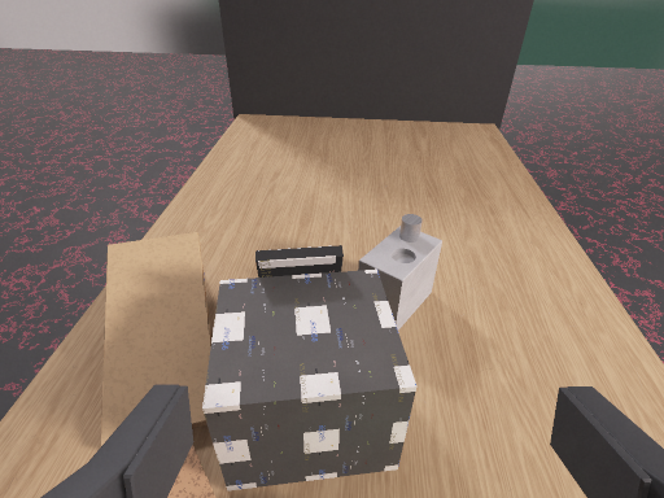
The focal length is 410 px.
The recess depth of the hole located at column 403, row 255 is 6 millimeters.
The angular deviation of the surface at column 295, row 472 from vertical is 0°.
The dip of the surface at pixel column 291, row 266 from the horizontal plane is 72°.
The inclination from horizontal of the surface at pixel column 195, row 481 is 0°.
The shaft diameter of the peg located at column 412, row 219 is 18 millimeters.
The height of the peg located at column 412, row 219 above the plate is 18 millimeters.
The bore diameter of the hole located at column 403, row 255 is 21 millimeters.
